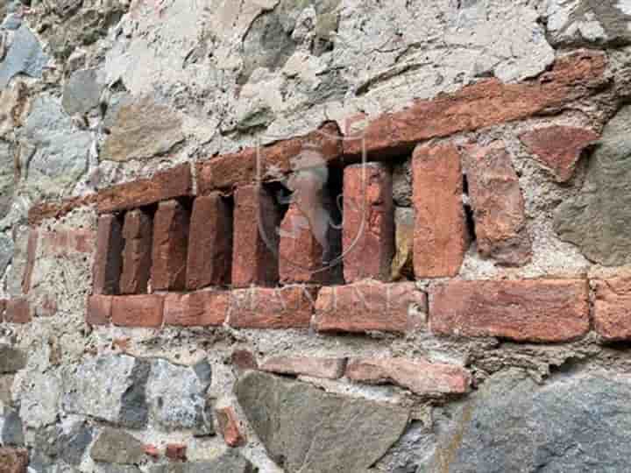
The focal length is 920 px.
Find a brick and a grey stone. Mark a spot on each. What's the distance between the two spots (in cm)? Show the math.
Brick: pixel (481, 106), depth ≈ 85.5 cm
Grey stone: pixel (317, 424), depth ≈ 91.9 cm
Difference in the image plane ≈ 34.3 cm
Depth difference = 91.9 - 85.5 = 6.4 cm
Distance = sqrt(difference in the image plane^2 + depth difference^2) = sqrt(34.3^2 + 6.4^2) = 34.9 cm
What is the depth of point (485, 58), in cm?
86.4
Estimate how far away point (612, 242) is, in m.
0.78
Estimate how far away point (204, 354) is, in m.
1.06
